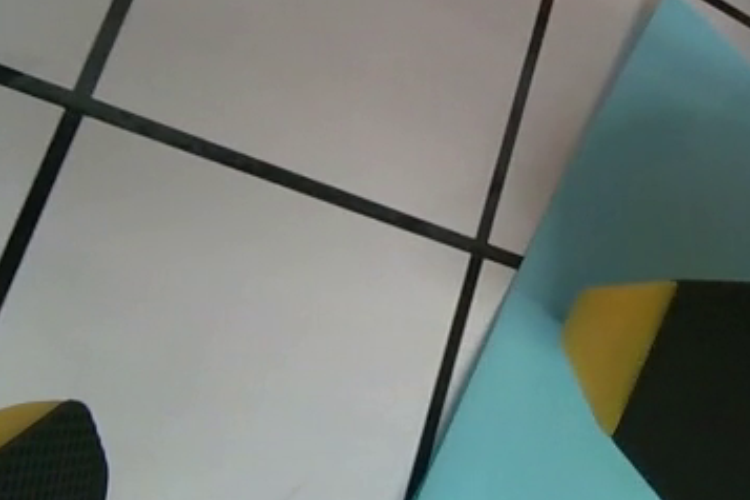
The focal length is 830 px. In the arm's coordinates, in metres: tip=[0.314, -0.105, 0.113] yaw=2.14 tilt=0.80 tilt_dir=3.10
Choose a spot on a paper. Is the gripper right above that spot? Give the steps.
Paper: pixel (704, 177)
Spot straight below the gripper: (257, 363)
Error right in the image ~ 0.133 m
Error up in the image ~ 0.049 m
Image right, in the arm's axes = (cos(yaw), sin(yaw)) = (cos(2.14), sin(2.14)) = (-0.539, 0.842)
Image up, in the arm's axes = (-sin(yaw), cos(yaw)) = (-0.842, -0.539)
Move = error right * image right + error up * image up = 0.133 * (-0.539, 0.842) + 0.049 * (-0.842, -0.539) = (-0.113, 0.086) m
Goal = tip + move = (0.314, -0.105) + (-0.113, 0.086) = (0.201, -0.019) m
Distance to move = sqrt((-0.113)**2 + 0.086**2) = 0.142 m
Lined up (within 0.02 m)? 0.142 >= 0.02, so no
